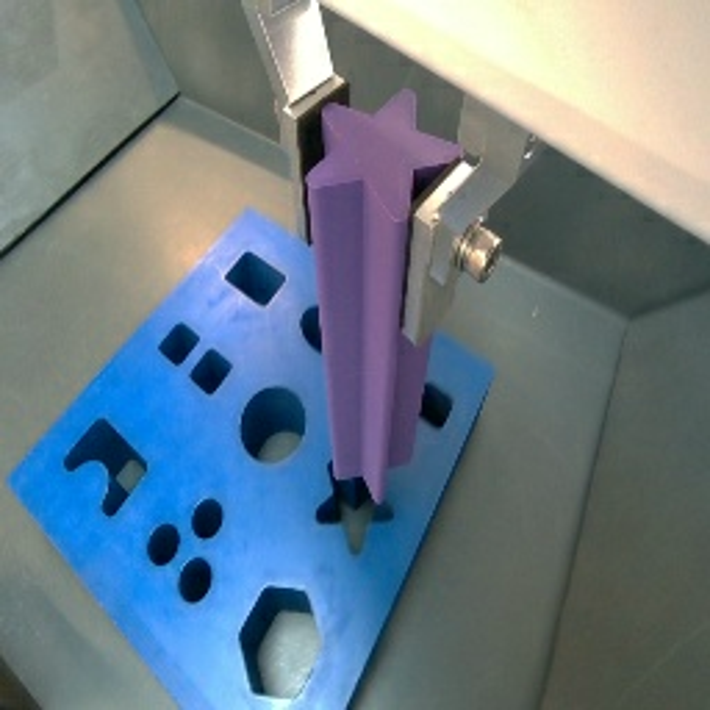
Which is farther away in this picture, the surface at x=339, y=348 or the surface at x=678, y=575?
the surface at x=678, y=575
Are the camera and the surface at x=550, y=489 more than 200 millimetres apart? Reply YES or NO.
YES
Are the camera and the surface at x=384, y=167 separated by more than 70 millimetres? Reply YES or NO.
YES
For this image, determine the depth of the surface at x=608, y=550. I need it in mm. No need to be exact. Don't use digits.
two hundred sixty-eight millimetres
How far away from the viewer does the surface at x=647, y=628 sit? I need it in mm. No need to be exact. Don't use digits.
two hundred twenty-seven millimetres
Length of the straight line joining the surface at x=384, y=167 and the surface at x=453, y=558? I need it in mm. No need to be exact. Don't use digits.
two hundred thirty-six millimetres
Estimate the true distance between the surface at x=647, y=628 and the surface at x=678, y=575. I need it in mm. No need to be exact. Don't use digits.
twenty-seven millimetres
